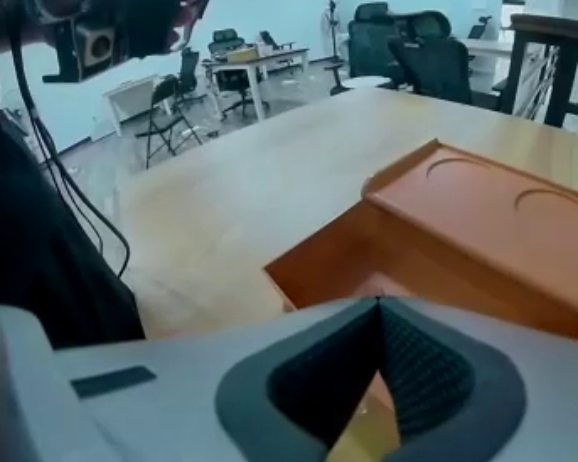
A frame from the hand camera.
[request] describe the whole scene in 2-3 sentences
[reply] A gripper with dark, ridged fingers is in the foreground over a light wooden table, with an orange-brown tray or box on the table to the right. Behind it is an office-like room with pale blue-green walls, desks and several dark chairs. Black cables and part of some dark equipment show on the left.
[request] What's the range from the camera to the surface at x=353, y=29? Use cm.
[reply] 183.0
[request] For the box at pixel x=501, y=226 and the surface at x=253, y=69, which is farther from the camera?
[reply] surface at x=253, y=69
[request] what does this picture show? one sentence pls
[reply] A wrist-camera view of a gripper at a wooden table with an orange-brown box-like tray on it, in a room with desks and office chairs.
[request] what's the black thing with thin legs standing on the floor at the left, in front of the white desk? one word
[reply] Chair
